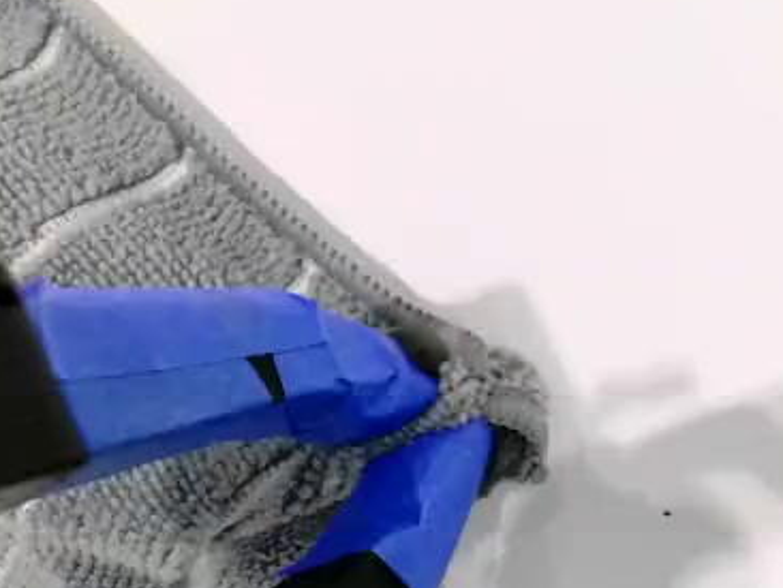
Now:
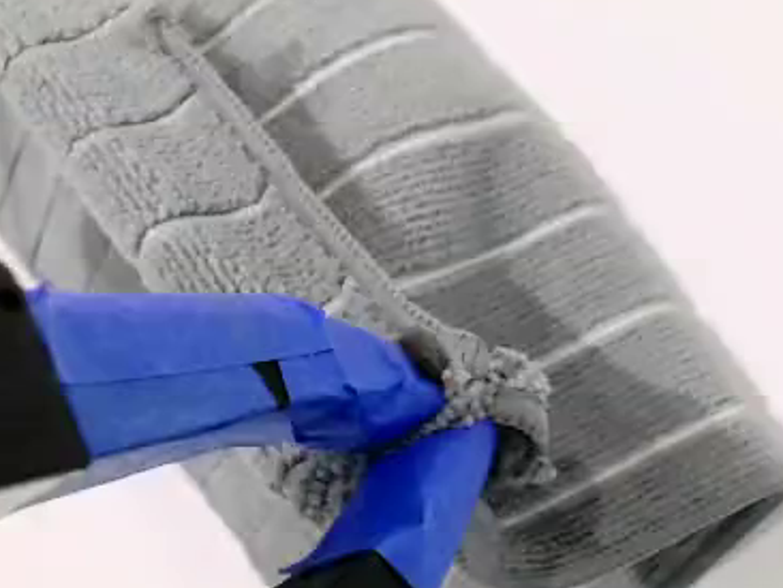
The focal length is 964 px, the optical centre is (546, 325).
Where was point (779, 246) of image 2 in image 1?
out of view
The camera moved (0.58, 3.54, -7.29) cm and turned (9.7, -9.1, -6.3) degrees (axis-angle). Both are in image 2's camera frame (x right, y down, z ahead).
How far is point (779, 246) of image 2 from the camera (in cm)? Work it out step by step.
Same point in image 1: out of view, so can't triangulate
Depth by eye ≈ 19.4 cm
